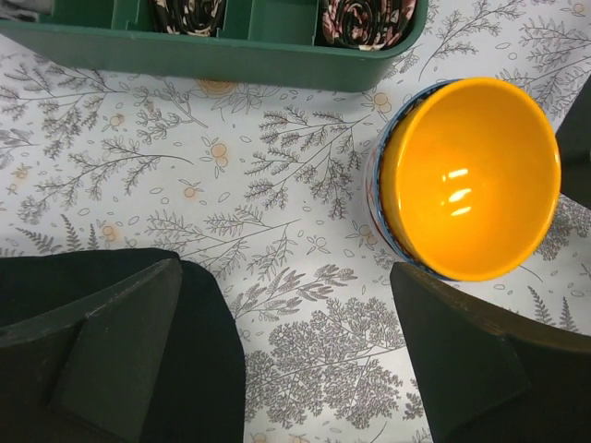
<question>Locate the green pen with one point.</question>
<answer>I don't see any green pen in this image.</answer>
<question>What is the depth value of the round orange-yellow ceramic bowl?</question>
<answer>230 millimeters</answer>
